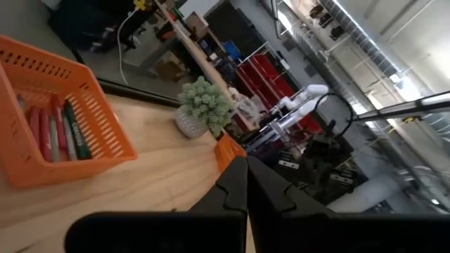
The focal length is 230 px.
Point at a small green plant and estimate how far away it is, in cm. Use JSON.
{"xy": [207, 105], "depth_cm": 55.0}
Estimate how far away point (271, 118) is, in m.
2.633
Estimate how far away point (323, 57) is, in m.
3.893
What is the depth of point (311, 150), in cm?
56.3
